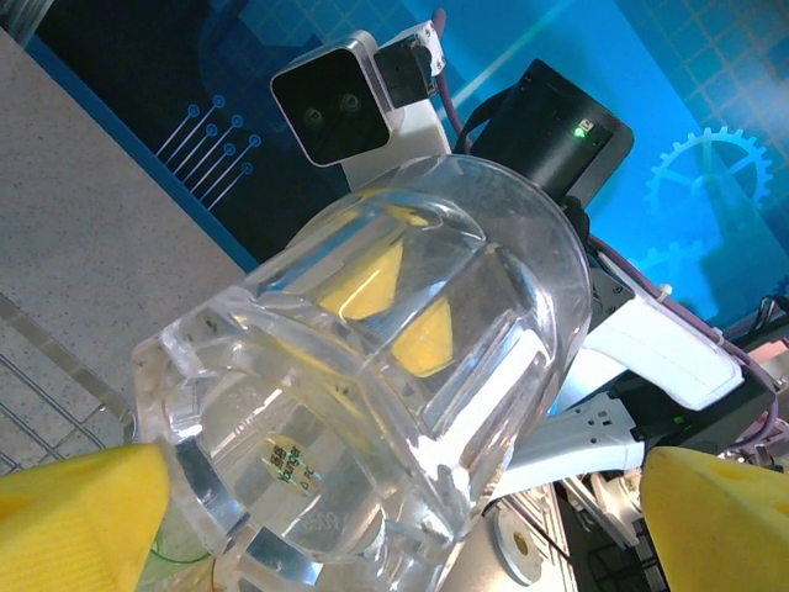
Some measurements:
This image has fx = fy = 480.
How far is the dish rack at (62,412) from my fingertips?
around 40.4 cm
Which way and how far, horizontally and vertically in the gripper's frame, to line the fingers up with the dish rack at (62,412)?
27.6 cm to the left, 18.7 cm down
